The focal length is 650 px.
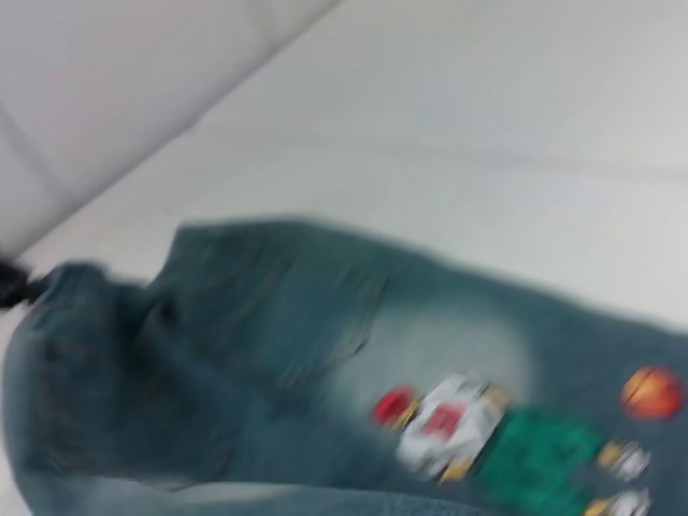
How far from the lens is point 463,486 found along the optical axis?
1.138 feet

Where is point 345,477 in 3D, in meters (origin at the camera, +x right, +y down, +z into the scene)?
(-0.003, 0.127, 0.382)

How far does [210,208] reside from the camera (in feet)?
2.428

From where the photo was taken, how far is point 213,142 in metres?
0.892

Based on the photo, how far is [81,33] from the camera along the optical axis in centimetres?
83.7

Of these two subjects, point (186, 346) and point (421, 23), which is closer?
point (186, 346)

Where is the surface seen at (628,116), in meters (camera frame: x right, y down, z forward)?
(0.228, -0.117, 0.539)

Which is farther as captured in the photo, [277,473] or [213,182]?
[213,182]

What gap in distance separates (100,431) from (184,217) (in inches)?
12.56

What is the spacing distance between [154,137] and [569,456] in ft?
2.537

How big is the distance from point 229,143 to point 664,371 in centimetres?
64.6

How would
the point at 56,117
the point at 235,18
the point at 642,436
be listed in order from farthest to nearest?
the point at 235,18
the point at 56,117
the point at 642,436

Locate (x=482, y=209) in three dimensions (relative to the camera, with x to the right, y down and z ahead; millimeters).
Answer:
(106, -41, 525)

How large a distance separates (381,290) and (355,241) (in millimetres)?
78

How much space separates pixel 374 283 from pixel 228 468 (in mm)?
174

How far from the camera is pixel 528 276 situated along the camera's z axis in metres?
0.444

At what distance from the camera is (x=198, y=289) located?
60.7 centimetres

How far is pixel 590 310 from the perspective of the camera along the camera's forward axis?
1.311 feet

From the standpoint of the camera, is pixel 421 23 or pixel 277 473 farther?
pixel 421 23

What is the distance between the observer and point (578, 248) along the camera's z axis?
445 mm

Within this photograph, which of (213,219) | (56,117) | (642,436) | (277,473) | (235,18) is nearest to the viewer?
(642,436)

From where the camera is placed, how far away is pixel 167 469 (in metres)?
0.452

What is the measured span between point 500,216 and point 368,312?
12.8cm
